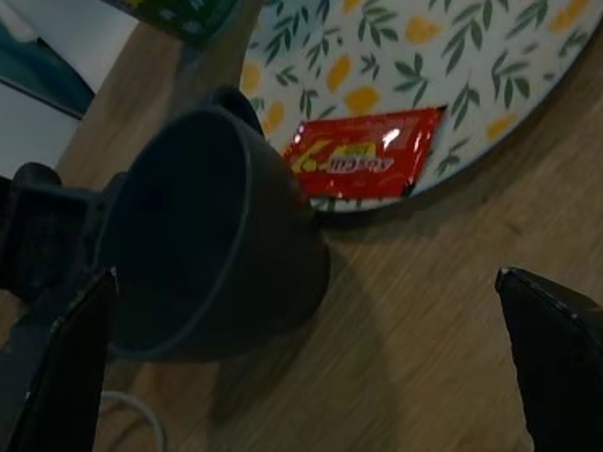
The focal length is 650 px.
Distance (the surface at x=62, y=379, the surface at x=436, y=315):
16.8 cm
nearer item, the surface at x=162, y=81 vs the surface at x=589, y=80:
the surface at x=589, y=80
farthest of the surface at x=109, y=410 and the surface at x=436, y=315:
the surface at x=109, y=410
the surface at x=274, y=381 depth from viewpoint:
26.7 cm
